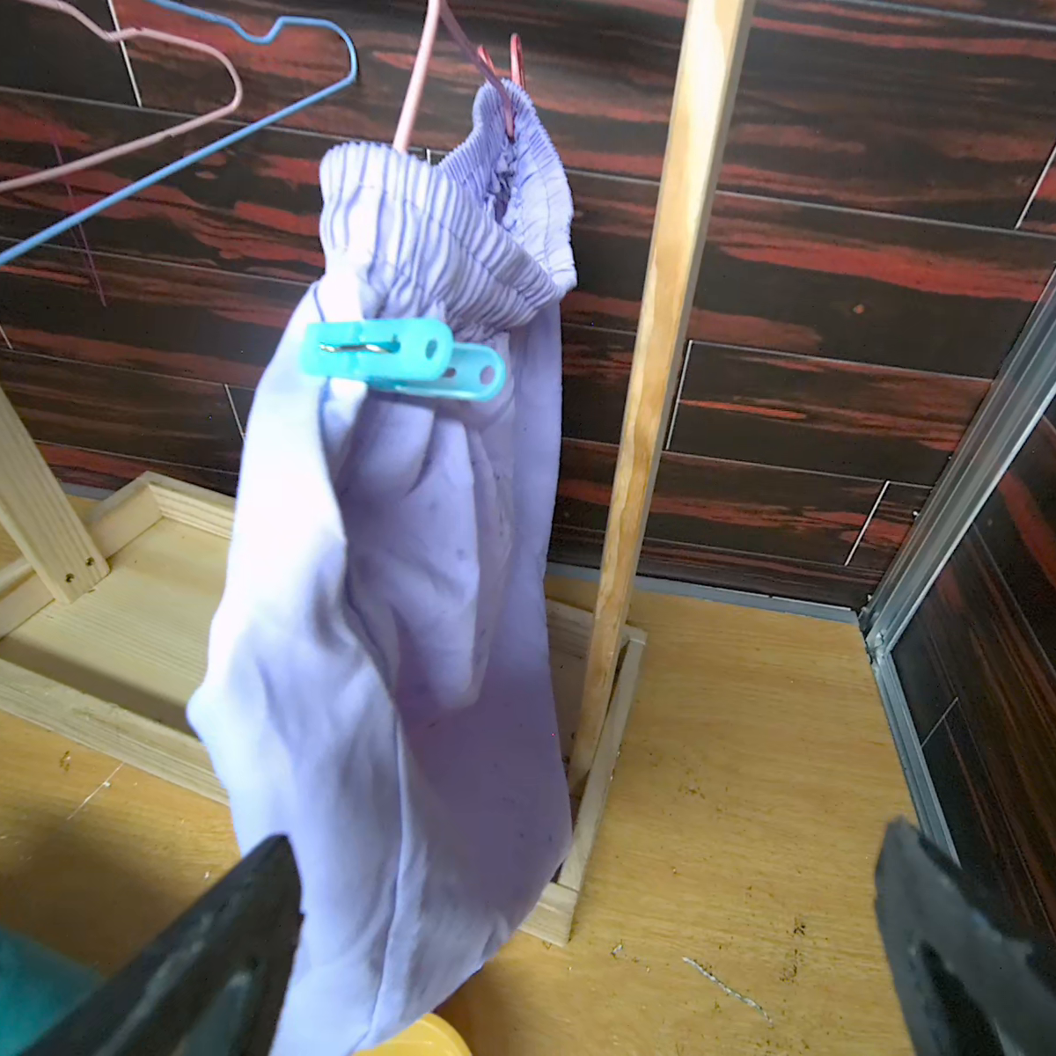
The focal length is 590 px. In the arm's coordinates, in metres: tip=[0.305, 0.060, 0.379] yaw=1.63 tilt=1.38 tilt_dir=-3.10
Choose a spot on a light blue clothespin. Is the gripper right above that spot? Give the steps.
Light blue clothespin: at (408, 357)
Going straight down, the gripper lands: below the image
Error right in the image ≈ -0.048 m
Error up in the image ≈ 0.100 m
Image right, in the arm's axes = (cos(yaw), sin(yaw)) = (cos(1.63), sin(1.63)) = (-0.059, 0.998)
Image up, in the arm's axes = (-sin(yaw), cos(yaw)) = (-0.998, -0.059)
Move = error right × image right + error up × image up = -0.048 × (-0.059, 0.998) + 0.100 × (-0.998, -0.059) = (-0.097, -0.054) m
New position = tip + move = (0.305, 0.060) + (-0.097, -0.054) = (0.208, 0.006) m
Distance to move = √((-0.097)² + (-0.054)²) = 0.111 m
Lined up (within 0.02 m)? 0.111 ≥ 0.02, so no
